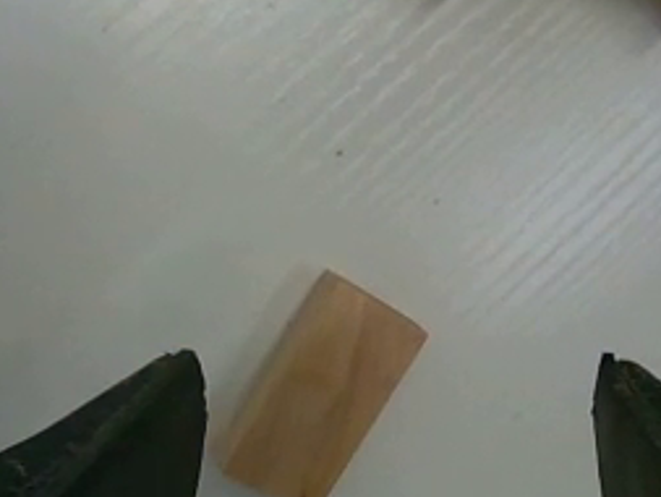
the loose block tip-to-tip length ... 5.0 centimetres
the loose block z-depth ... 22.6 centimetres
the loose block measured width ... 2.8 centimetres
